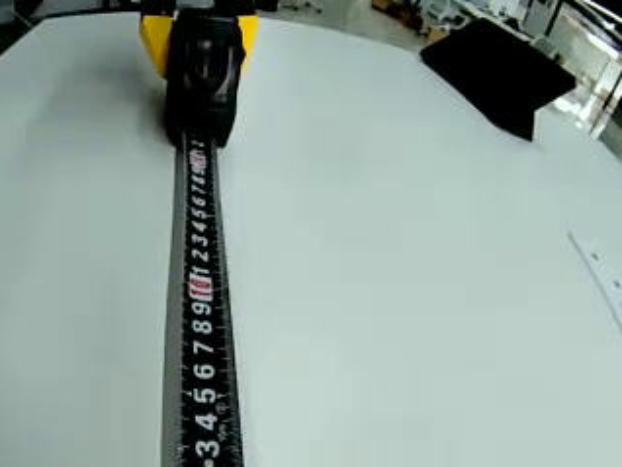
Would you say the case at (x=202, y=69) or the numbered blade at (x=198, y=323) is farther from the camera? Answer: I'd go with the case.
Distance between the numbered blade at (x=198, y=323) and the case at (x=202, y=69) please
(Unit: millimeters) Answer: Roughly 169 mm.
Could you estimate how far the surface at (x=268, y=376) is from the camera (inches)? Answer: I'd say 6.1 in.
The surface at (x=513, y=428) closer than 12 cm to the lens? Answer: No
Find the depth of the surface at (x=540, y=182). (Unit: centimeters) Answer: 38.0 cm from the camera.
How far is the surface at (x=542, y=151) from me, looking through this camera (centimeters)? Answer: I'd estimate 45.7 cm.
